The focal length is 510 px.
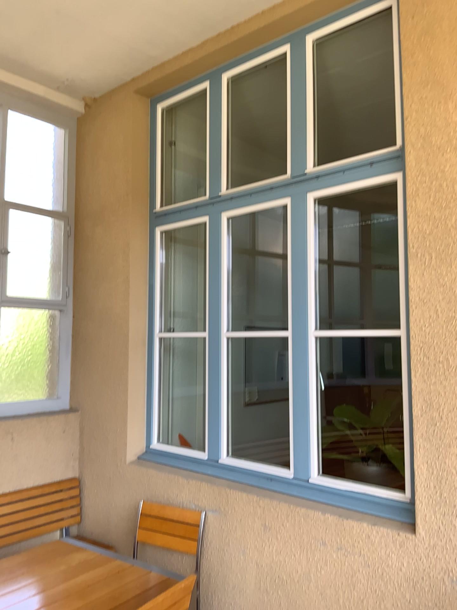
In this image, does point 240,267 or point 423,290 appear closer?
point 423,290

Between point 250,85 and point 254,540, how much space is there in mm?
2907

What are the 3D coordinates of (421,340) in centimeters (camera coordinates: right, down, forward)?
(81, 18, 211)

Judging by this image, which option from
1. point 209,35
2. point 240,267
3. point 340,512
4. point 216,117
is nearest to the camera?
point 340,512

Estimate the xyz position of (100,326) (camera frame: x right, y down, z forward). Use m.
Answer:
(-0.91, 0.20, 3.62)

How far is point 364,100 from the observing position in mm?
3701

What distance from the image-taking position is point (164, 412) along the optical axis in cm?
372

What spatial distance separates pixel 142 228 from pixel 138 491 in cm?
170

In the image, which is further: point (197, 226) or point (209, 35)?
point (197, 226)

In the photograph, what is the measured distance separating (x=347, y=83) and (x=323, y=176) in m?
1.23

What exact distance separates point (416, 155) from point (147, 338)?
205 cm

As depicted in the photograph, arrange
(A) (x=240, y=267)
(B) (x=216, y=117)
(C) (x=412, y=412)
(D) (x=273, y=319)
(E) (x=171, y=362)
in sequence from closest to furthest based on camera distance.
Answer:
(C) (x=412, y=412), (B) (x=216, y=117), (E) (x=171, y=362), (A) (x=240, y=267), (D) (x=273, y=319)

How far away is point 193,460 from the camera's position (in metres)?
3.08

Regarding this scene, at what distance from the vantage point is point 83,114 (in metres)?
3.96

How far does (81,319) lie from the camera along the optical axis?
12.3 ft

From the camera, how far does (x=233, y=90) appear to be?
3.67 meters

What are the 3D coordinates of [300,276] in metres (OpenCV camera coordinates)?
(0.38, -0.12, 2.69)

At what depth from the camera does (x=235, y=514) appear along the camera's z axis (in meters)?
2.72

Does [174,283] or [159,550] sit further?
[174,283]

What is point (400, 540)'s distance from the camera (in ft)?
7.06

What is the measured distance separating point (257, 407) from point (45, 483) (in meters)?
1.92

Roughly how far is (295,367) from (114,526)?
1744 mm

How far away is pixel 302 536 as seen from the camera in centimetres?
244
